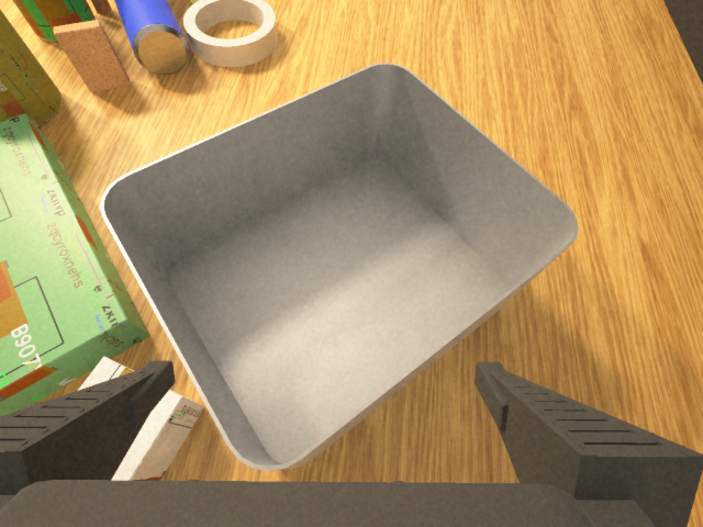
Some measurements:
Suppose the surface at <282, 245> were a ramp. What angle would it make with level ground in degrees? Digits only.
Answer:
0
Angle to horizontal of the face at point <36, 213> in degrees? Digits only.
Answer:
0
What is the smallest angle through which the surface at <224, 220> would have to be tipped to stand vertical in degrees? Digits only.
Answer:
0
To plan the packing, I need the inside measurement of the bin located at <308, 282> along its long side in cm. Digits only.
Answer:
22.3
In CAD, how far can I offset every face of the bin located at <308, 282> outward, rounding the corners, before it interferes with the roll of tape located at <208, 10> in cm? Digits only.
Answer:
18.3
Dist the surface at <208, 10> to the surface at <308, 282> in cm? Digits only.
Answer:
36.2
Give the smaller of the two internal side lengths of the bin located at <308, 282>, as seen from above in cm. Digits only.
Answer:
18.4
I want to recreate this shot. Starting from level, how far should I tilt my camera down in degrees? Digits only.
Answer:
62
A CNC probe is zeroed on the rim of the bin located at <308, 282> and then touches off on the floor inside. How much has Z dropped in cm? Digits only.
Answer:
10.1
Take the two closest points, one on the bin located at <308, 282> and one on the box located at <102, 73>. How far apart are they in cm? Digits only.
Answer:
22.1
